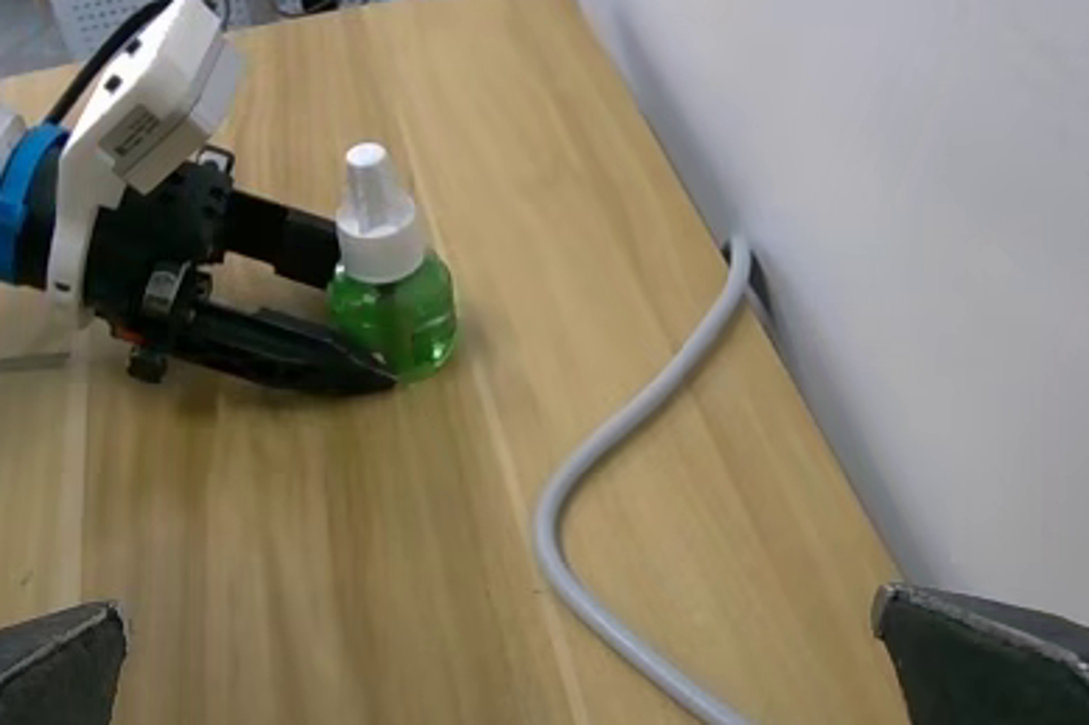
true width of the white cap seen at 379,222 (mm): 25
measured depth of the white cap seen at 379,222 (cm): 34.9
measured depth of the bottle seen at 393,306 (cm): 36.4
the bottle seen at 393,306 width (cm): 3.8
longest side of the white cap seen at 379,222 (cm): 4.3
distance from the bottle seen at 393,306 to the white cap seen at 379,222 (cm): 2.9
